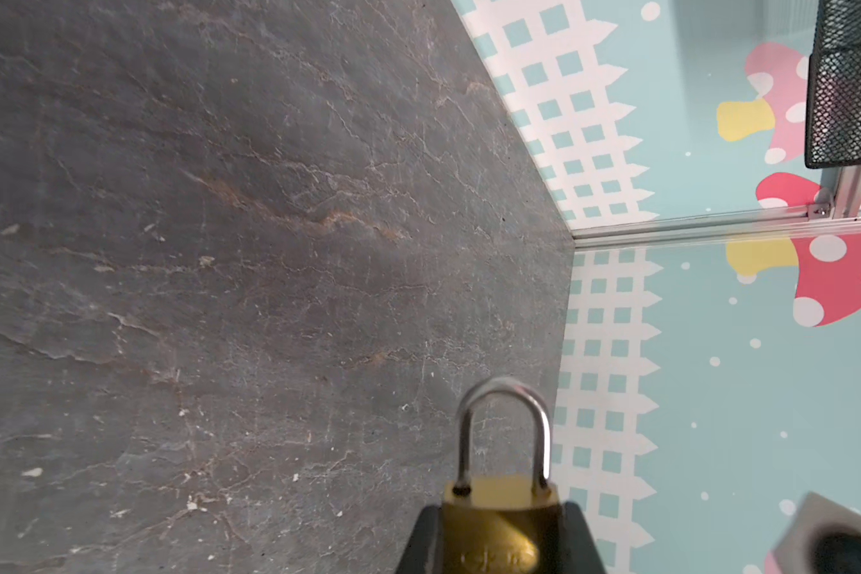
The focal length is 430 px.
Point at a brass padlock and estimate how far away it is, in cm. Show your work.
Pixel: (500, 512)
Opposite edges: (443, 499), (558, 499)
Apparent size = 558 - 443 = 115 px
Actual size ≈ 2.3 cm
Distance from the camera = focal length × actual size / apparent size = 430 × 2.3 / 115 = 8.6 cm
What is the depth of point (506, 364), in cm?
57.2
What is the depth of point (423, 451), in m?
0.411
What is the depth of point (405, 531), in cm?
38.4
